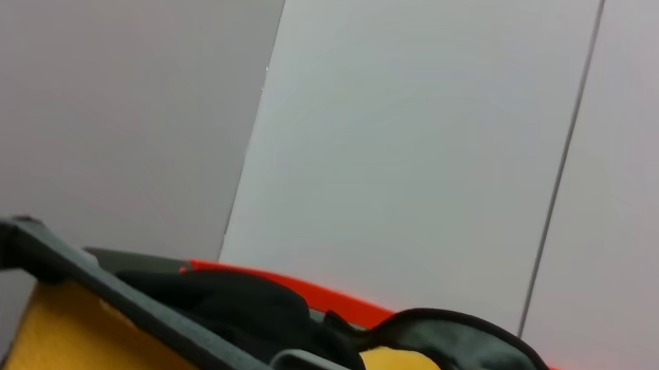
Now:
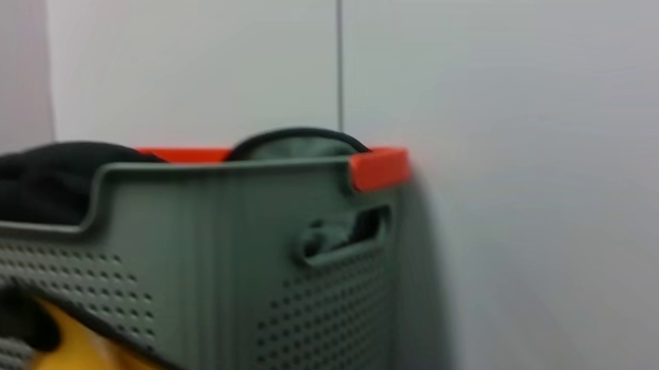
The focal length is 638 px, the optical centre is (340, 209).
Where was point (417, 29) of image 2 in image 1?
[642, 258]
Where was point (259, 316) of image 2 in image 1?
out of view
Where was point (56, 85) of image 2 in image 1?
[242, 192]
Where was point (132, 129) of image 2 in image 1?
[299, 256]
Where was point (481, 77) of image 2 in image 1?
out of view
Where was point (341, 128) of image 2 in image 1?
[521, 333]
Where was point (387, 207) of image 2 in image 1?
out of view
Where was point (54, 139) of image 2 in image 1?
[223, 240]
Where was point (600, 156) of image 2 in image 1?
out of view
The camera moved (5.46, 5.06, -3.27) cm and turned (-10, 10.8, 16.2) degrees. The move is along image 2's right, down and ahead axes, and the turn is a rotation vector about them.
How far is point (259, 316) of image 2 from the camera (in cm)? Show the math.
In image 1: out of view, so can't triangulate
Depth by eye ~ 37.4 cm
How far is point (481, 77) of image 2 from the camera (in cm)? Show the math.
In image 1: out of view, so can't triangulate
Depth by eye ~ 50.3 cm
